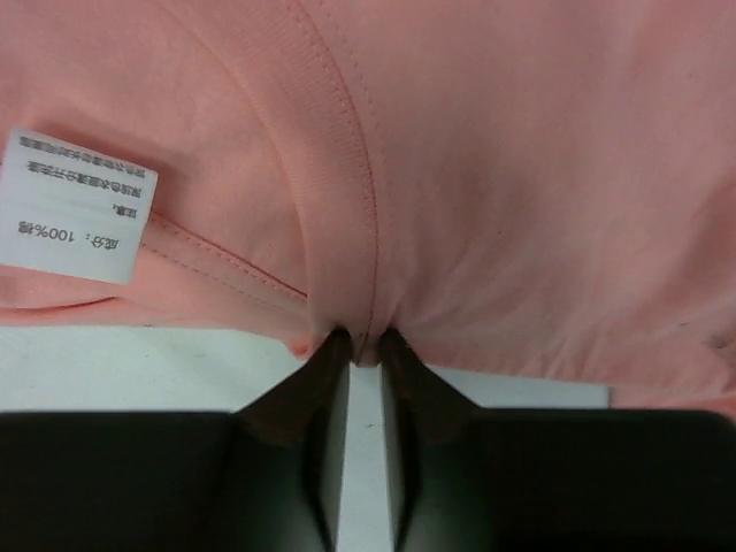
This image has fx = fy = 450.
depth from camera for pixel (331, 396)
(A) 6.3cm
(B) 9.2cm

B

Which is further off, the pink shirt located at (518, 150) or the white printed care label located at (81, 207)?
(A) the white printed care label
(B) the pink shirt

B

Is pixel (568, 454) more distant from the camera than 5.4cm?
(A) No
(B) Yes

A

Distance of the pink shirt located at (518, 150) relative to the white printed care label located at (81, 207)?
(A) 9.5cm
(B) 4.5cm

A

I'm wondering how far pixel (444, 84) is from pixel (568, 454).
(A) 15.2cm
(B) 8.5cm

B

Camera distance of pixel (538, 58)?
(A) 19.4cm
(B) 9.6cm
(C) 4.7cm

B

